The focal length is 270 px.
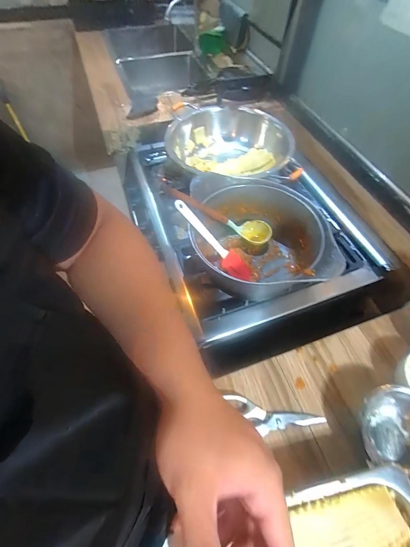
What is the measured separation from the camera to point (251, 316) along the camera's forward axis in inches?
24.79

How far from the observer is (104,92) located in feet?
3.40

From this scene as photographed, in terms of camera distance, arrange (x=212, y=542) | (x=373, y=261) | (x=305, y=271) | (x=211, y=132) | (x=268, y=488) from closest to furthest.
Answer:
1. (x=212, y=542)
2. (x=268, y=488)
3. (x=305, y=271)
4. (x=373, y=261)
5. (x=211, y=132)

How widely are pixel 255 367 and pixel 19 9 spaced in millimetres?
2473

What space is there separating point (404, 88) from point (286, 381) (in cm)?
122.3

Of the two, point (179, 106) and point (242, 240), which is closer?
point (242, 240)

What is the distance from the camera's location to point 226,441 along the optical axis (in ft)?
0.69

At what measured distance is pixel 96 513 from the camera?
238 millimetres

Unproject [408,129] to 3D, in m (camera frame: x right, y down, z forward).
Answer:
(0.894, -0.633, 1.131)

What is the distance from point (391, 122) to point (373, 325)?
1.13 m

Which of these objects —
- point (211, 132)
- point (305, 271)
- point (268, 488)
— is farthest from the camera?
point (211, 132)

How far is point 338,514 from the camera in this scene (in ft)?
1.23

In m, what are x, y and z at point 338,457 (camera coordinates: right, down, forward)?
(0.222, 0.303, 0.441)

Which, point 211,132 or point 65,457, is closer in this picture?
point 65,457

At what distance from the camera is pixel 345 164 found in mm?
840

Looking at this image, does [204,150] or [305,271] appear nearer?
[305,271]

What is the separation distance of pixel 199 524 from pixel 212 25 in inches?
65.14

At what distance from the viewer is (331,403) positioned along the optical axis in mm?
484

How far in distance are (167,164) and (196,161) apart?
0.386ft

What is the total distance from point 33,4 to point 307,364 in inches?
97.96

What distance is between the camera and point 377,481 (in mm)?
378

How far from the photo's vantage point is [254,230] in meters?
0.70

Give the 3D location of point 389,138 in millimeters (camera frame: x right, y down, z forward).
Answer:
(892, -654, 1246)
